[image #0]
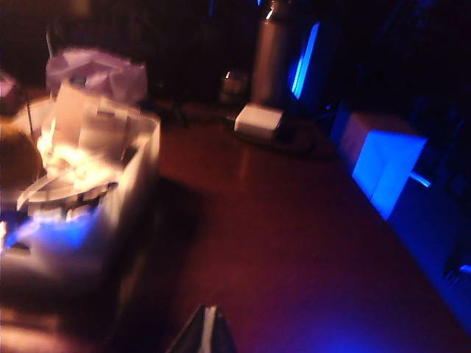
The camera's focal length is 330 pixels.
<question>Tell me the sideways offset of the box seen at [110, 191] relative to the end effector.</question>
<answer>Left 10.6cm</answer>
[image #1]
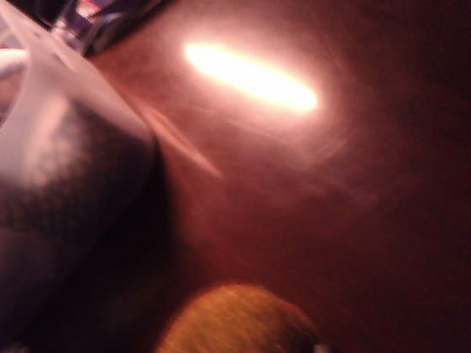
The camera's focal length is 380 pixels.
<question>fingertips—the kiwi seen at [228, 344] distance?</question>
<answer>About 2.5cm</answer>
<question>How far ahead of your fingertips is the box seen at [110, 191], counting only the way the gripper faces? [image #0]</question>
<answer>About 18.3cm</answer>
